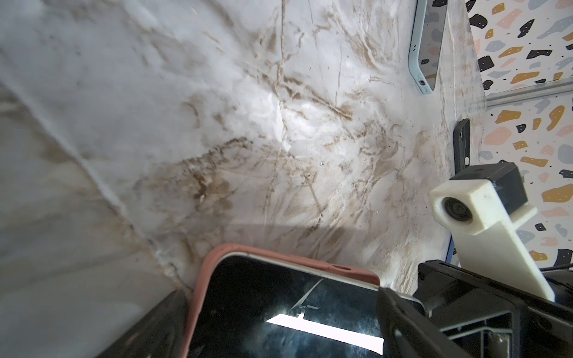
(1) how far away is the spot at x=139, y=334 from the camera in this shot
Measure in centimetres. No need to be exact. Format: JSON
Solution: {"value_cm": 7}
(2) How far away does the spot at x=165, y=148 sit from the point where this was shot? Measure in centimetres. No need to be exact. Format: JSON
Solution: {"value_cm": 9}
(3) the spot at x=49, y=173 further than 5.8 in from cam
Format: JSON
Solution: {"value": false}
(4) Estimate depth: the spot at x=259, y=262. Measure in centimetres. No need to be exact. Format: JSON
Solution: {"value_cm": 10}
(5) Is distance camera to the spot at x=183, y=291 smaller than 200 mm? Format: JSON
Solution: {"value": true}
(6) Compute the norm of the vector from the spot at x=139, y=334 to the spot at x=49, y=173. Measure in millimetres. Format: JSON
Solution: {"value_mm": 60}
